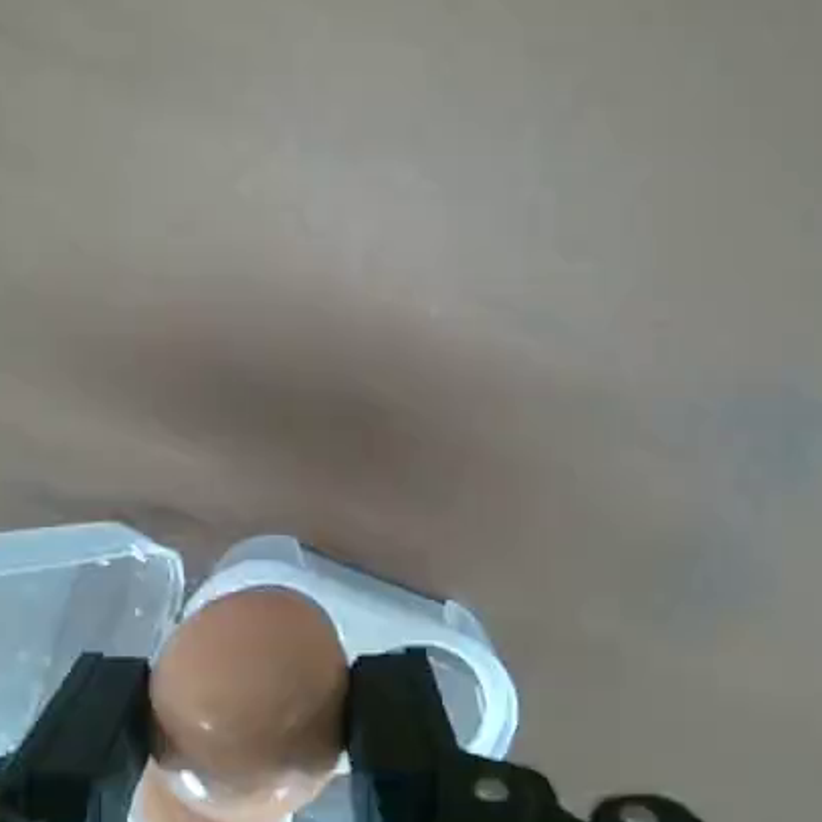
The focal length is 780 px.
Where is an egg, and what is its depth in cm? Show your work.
Position in the image: (249, 677)
Opposite edges: (249, 588), (249, 820)
Span in the image = 820 − 588 = 232 px
True span ≈ 3.9 cm
Depth = focal length × true span / span in the image = 780 × 3.9 / 232 = 13.1 cm
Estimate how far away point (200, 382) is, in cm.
24.7
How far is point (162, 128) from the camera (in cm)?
23.3
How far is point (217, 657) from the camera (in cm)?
13.1
